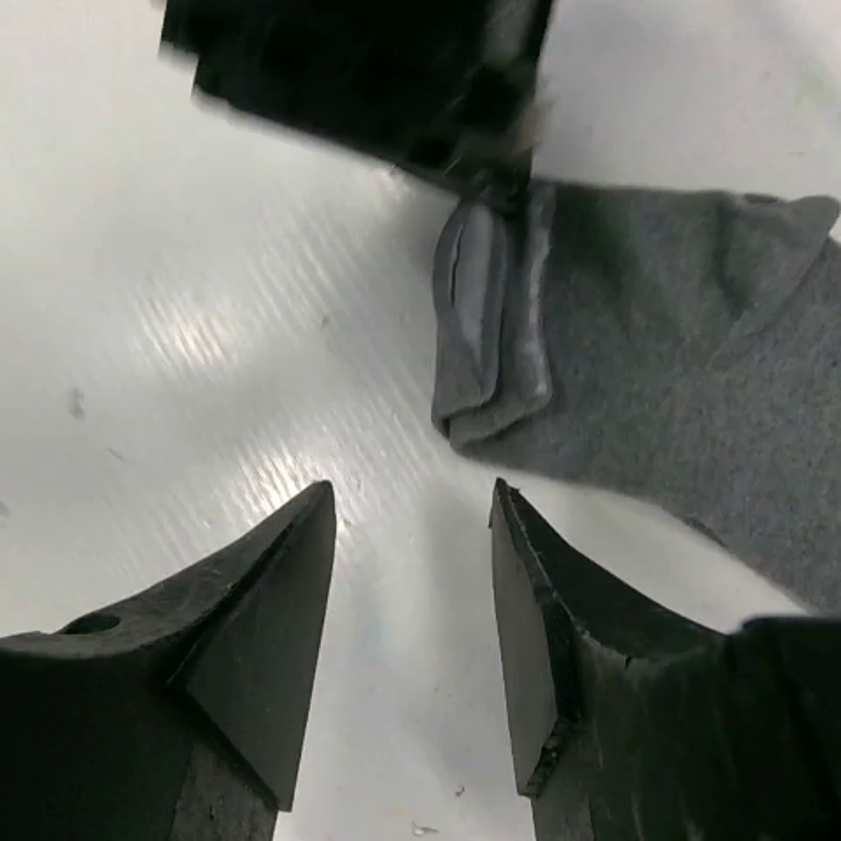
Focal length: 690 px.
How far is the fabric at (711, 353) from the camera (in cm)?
20.3
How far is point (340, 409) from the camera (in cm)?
20.7
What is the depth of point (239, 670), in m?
0.083
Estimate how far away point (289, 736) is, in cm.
11.0
